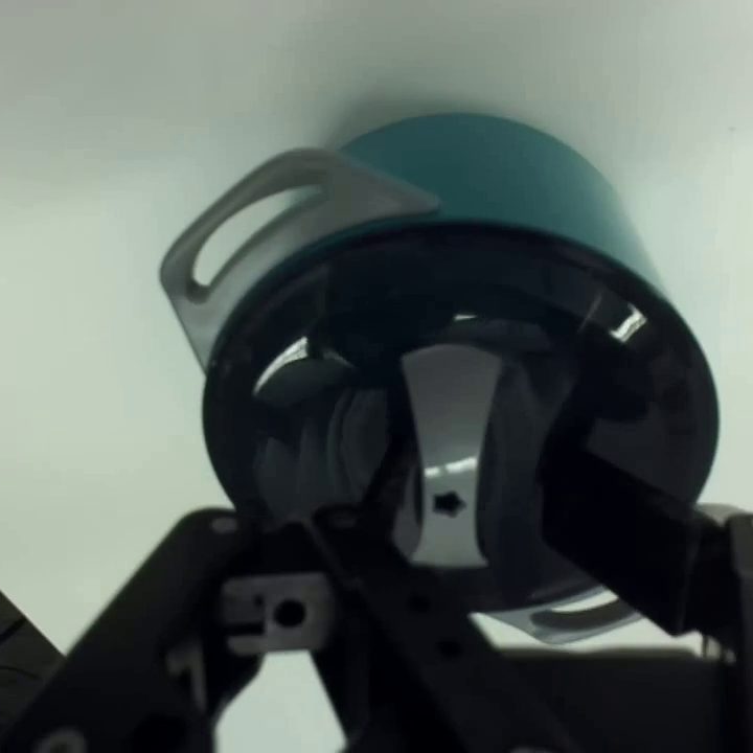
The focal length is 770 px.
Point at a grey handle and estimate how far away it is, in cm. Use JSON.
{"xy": [360, 197], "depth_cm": 14.6}
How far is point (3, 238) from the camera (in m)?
0.260
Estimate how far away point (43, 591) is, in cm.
37.9
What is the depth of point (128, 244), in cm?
25.5
